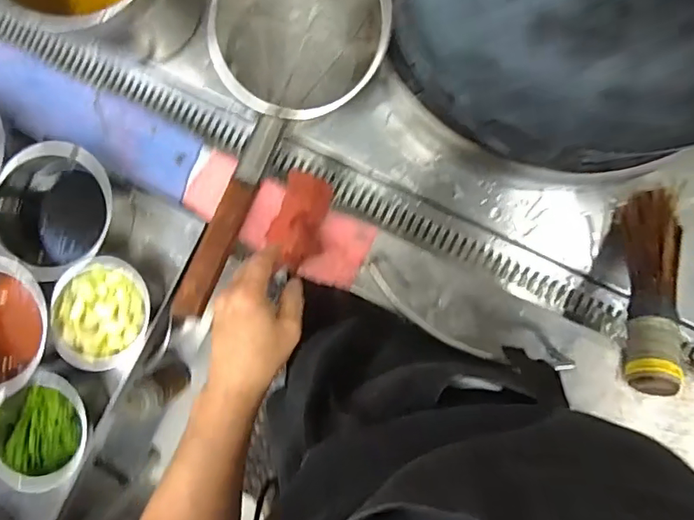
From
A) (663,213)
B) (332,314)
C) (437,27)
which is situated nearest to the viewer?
(437,27)

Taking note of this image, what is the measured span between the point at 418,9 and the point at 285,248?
299mm

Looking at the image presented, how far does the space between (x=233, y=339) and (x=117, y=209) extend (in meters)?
0.358

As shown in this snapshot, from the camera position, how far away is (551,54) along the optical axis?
1.863 feet

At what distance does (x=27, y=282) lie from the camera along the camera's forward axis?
23.15 inches

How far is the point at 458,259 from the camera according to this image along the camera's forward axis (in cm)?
74.3

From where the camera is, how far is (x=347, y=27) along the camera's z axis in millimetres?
669

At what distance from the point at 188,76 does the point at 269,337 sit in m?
0.478

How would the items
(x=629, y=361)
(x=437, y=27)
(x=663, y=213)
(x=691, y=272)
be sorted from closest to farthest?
(x=437, y=27) → (x=629, y=361) → (x=663, y=213) → (x=691, y=272)

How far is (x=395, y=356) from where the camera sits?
65.1 centimetres

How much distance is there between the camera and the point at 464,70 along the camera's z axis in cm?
53.7

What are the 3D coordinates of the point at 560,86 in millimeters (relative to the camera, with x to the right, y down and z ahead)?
(218, -183, 547)

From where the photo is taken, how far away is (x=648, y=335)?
2.063 feet

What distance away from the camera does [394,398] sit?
439 millimetres

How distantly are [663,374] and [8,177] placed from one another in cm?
77.8

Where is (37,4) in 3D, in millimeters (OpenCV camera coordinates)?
(-475, -393, 695)

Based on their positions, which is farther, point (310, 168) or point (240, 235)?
point (310, 168)

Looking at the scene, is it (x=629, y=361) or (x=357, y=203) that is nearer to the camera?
(x=629, y=361)

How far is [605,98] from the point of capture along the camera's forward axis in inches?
21.21

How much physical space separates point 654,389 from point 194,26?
746 mm

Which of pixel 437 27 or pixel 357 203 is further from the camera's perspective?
pixel 357 203

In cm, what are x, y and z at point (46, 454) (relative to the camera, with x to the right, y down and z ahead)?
(-37.7, 24.1, 62.7)

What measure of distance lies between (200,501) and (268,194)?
36.4cm
